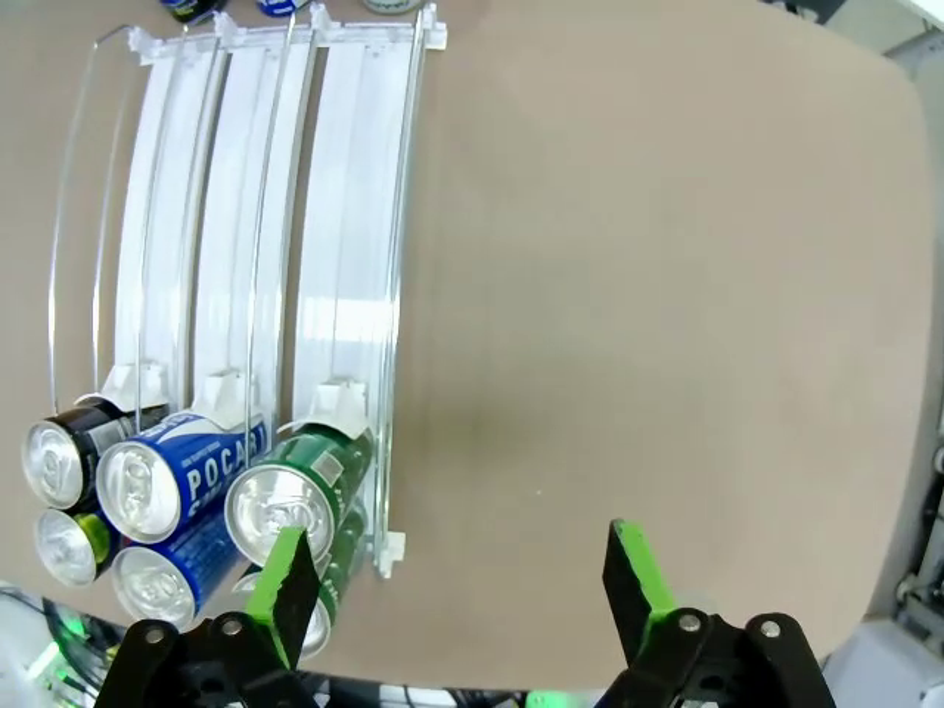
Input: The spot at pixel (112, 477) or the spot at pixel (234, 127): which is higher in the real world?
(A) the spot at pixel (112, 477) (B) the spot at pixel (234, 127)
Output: A
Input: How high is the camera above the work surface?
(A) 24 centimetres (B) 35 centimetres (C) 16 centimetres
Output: B
